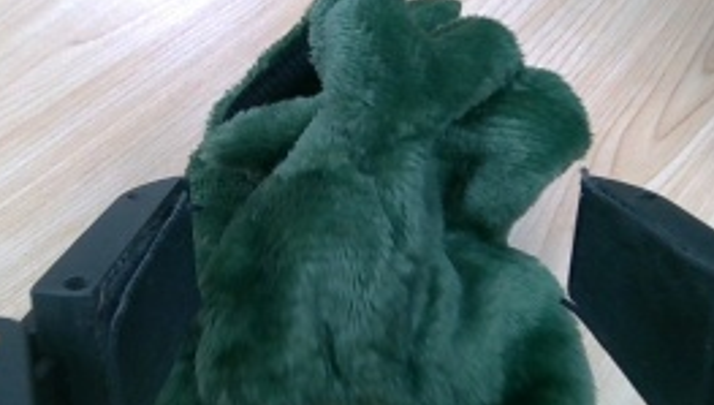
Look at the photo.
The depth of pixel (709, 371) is 7 cm.
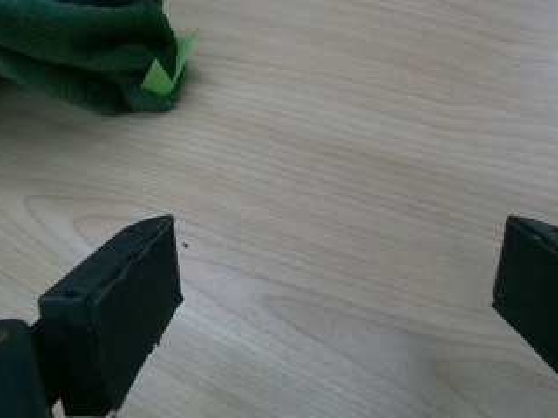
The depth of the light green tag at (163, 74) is 18 cm.
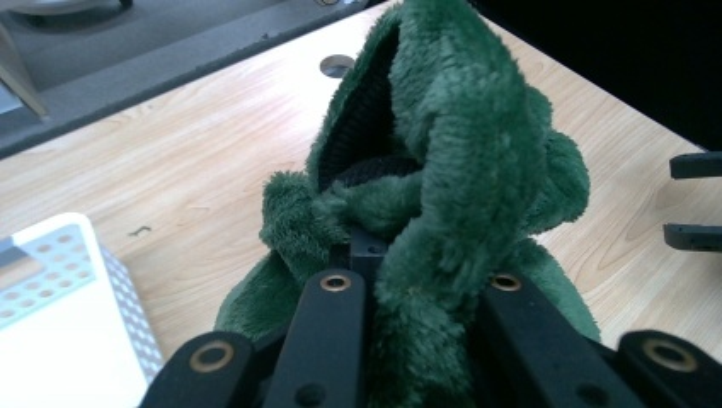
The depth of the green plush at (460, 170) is 7 cm.
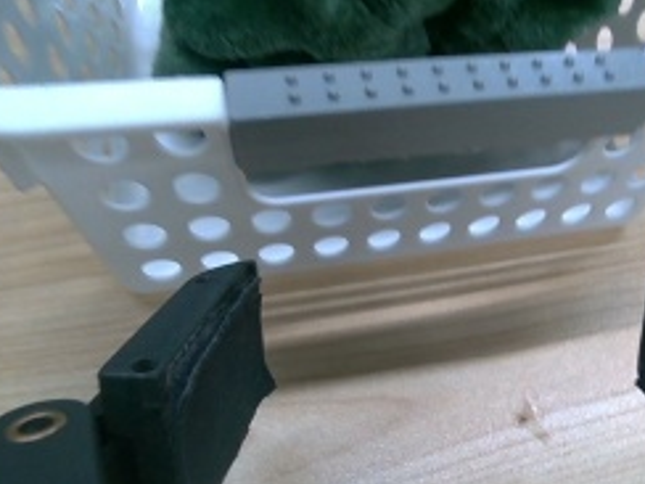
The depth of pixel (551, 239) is 17 cm.
